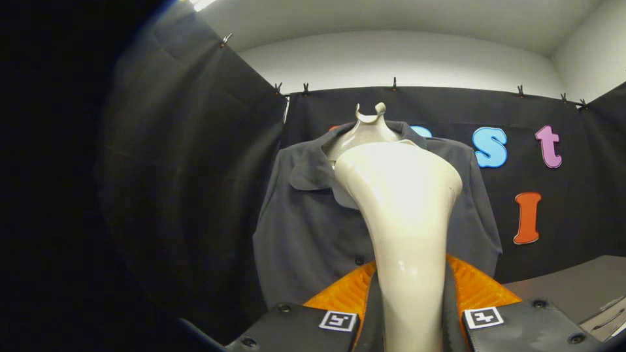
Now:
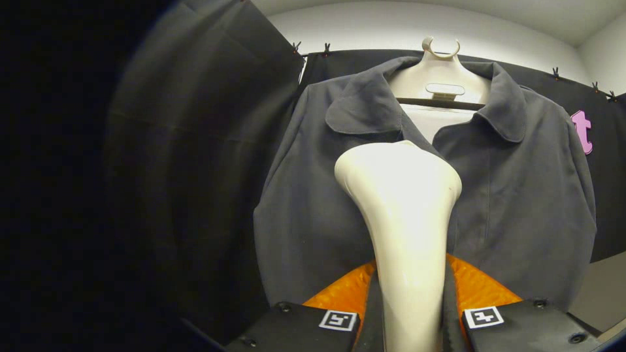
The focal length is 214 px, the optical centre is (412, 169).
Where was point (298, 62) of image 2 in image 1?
[280, 104]
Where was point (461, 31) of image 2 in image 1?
[431, 57]
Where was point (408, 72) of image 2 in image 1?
[344, 137]
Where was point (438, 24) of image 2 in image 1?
[410, 52]
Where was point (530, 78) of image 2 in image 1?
[494, 101]
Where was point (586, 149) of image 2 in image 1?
[553, 163]
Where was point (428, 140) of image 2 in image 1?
hidden
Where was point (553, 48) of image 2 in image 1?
[524, 62]
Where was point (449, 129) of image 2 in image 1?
hidden
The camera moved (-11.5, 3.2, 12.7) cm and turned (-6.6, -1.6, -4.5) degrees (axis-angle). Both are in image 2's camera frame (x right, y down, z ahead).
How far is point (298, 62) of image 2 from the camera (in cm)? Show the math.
In image 1: (280, 104)
Lens distortion: too large to triangulate
Depth by eye ≈ 98.2 cm
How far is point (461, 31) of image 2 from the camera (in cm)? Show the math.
In image 1: (431, 57)
Lens distortion: too large to triangulate
Depth by eye ≈ 176.1 cm
